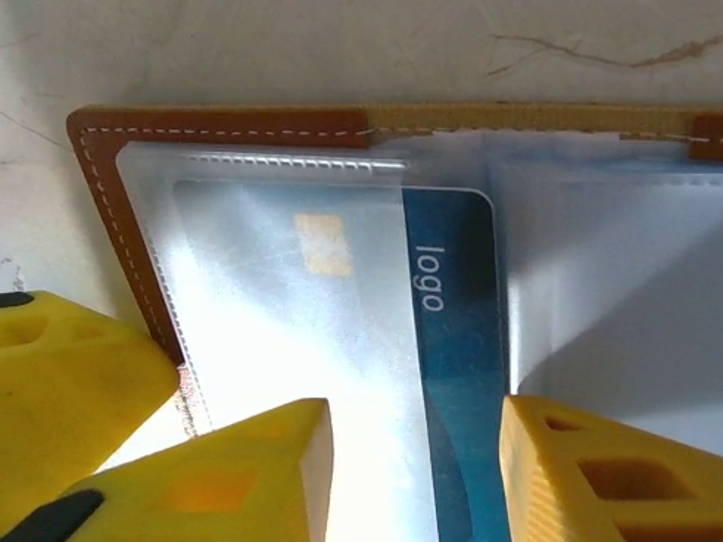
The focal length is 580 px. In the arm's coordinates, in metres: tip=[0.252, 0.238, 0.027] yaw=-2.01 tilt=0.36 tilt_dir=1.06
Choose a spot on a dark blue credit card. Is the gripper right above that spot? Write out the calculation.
Dark blue credit card: pixel (448, 284)
Where the gripper would land: (426, 405)
Gap right in the picture ~ 0.004 m
Gap up in the picture ~ 0.026 m
Picture right, in the arm's axes = (cos(yaw), sin(yaw)) = (cos(-2.01), sin(-2.01)) = (-0.425, -0.905)
Picture up, in the arm's axes = (-sin(yaw), cos(yaw)) = (0.905, -0.425)
Move = gap right * picture right + gap up * picture up = 0.004 * (-0.425, -0.905) + 0.026 * (0.905, -0.425) = (0.022, -0.015) m
Goal = tip + move = (0.252, 0.238) + (0.022, -0.015) = (0.274, 0.223) m
Length of the move = sqrt(0.022**2 + (-0.015)**2) = 0.027 m
Lined up (within 0.02 m)? 0.027 >= 0.02, so no
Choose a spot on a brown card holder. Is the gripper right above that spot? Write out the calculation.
Brown card holder: pixel (221, 127)
Where the gripper would land: (426, 405)
Gap right in the picture ~ -0.035 m
Gap up in the picture ~ 0.046 m
Picture right, in the arm's axes = (cos(yaw), sin(yaw)) = (cos(-2.01), sin(-2.01)) = (-0.425, -0.905)
Picture up, in the arm's axes = (-sin(yaw), cos(yaw)) = (0.905, -0.425)
Move = gap right * picture right + gap up * picture up = -0.035 * (-0.425, -0.905) + 0.046 * (0.905, -0.425) = (0.057, 0.012) m
Goal = tip + move = (0.252, 0.238) + (0.057, 0.012) = (0.309, 0.250) m
Length of the move = sqrt(0.057**2 + 0.012**2) = 0.058 m
Lined up (within 0.02 m)? 0.058 >= 0.02, so no
